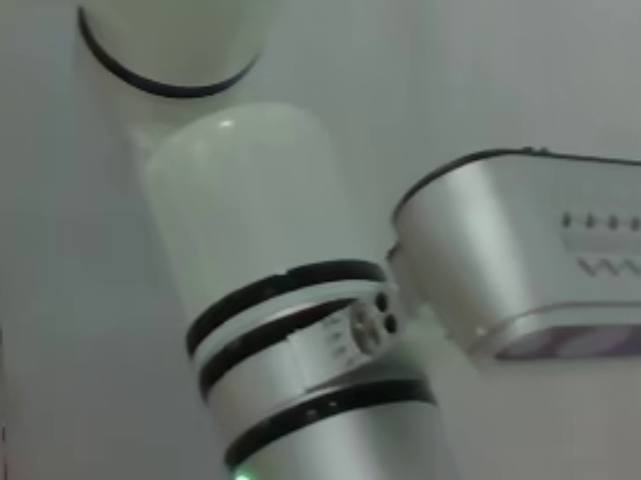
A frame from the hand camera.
[request] From this vantage point, how far off is the point at (x=64, y=378)?
[reply] 1.98 meters
[request] Which is at a greater distance from the camera, the point at (x=583, y=439) or the point at (x=29, y=110)?
[reply] The point at (x=29, y=110)
[request] Measure how far the point at (x=64, y=378) and the point at (x=29, y=110) are from each other.
[reply] 0.38 meters
[request] The point at (x=59, y=376) — depth?
[reply] 1.98 meters
[request] Which lies at the greater depth: the point at (x=621, y=66) or the point at (x=38, y=73)?
[reply] The point at (x=38, y=73)
[request] How far from the camera would you say the point at (x=490, y=103) is?
[reply] 1.36 meters
[request] Give an estimate of the distance between the point at (x=621, y=66) and the point at (x=490, y=103).
[reply] 0.21 meters
